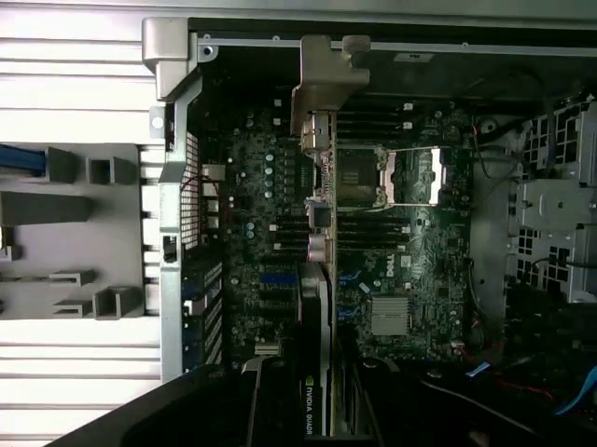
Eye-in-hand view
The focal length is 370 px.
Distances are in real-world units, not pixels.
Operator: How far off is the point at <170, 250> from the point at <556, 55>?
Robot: Around 0.324 m.
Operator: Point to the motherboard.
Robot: <252, 214>
